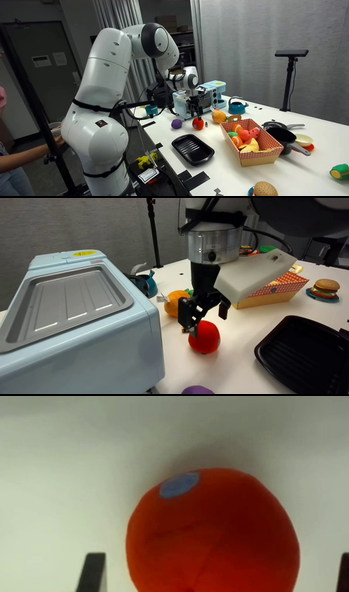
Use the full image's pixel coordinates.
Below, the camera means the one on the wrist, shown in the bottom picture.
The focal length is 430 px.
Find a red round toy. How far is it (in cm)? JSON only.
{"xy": [211, 558], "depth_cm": 16.7}
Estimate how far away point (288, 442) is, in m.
0.23
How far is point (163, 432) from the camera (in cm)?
22.8
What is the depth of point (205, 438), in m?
0.23
